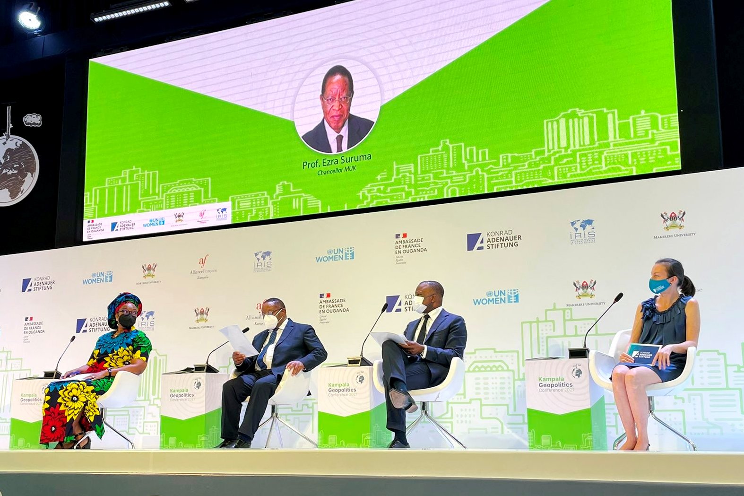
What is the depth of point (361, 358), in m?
4.594
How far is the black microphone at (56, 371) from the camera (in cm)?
538.7
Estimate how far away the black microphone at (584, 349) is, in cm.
412.5
